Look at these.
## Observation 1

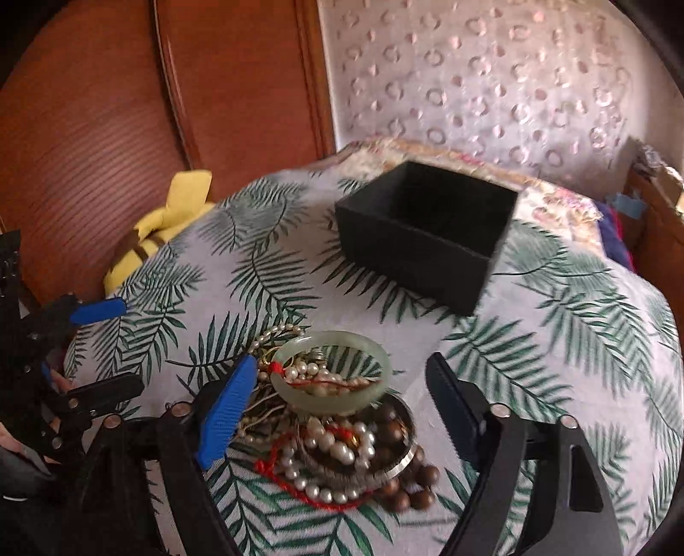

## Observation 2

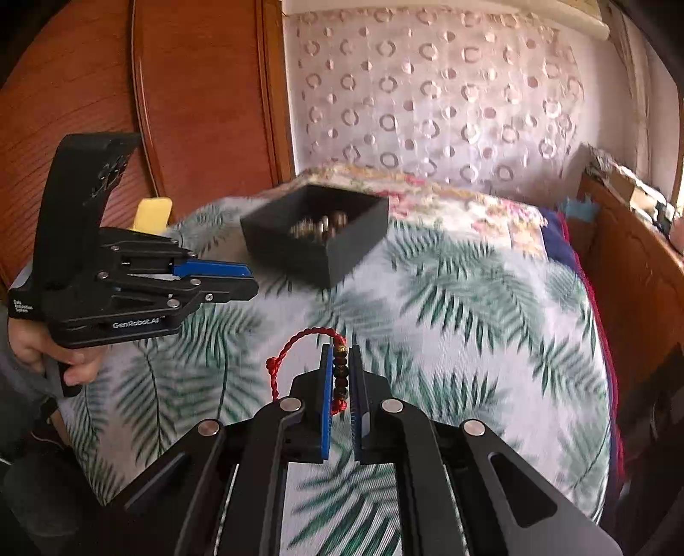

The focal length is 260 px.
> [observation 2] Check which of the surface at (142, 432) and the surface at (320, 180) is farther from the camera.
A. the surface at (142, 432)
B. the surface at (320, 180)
B
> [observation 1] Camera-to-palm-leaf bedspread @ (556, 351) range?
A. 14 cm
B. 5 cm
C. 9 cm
A
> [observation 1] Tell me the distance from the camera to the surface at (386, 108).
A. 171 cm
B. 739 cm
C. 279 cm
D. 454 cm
A
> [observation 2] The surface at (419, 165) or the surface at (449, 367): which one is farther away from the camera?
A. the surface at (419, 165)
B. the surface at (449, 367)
A
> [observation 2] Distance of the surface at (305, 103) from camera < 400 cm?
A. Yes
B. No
A
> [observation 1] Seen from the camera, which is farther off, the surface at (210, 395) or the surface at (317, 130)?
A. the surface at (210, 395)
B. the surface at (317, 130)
B
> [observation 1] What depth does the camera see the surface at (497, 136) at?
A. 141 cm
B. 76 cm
A
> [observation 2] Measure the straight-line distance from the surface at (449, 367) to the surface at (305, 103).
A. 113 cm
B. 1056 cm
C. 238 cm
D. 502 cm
C
